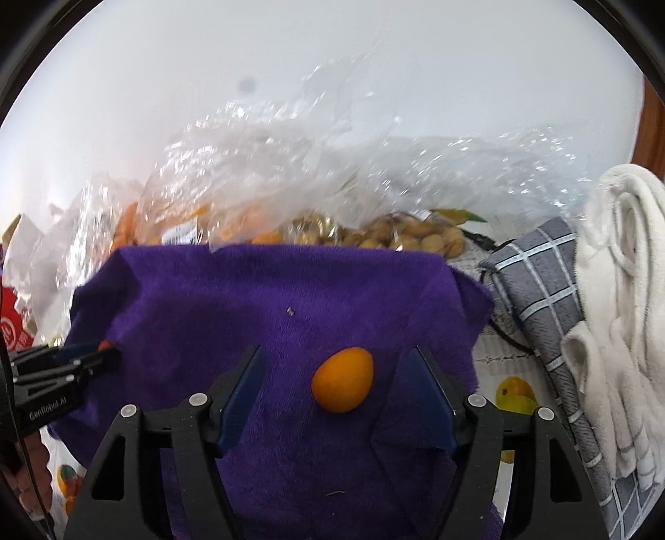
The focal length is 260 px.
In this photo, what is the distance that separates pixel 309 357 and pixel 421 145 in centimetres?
16.4

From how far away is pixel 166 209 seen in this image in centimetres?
21.0

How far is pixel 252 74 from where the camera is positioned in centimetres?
16.8

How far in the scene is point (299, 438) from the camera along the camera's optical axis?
129 mm

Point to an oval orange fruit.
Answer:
(343, 380)

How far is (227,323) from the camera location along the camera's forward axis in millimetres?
184

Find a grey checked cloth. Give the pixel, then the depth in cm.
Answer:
[536,283], 15.1 cm

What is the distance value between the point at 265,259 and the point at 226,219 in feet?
0.204

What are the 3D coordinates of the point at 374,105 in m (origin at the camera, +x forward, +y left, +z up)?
(0.159, -0.028, 0.134)

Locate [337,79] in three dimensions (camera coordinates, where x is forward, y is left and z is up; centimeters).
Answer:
(14.3, 0.0, 14.8)

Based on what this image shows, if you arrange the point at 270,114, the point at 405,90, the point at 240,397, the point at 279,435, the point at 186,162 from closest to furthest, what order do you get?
the point at 240,397, the point at 279,435, the point at 405,90, the point at 270,114, the point at 186,162

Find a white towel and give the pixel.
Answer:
[615,291]

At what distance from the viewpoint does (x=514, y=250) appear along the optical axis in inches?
6.77

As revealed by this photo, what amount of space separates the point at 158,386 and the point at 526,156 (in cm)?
30.5

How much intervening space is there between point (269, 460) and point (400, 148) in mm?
219

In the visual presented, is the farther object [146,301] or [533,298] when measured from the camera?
[146,301]

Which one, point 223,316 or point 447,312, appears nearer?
point 447,312

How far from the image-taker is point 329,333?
17.6 cm

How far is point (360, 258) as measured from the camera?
0.182 metres

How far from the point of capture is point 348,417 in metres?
0.137
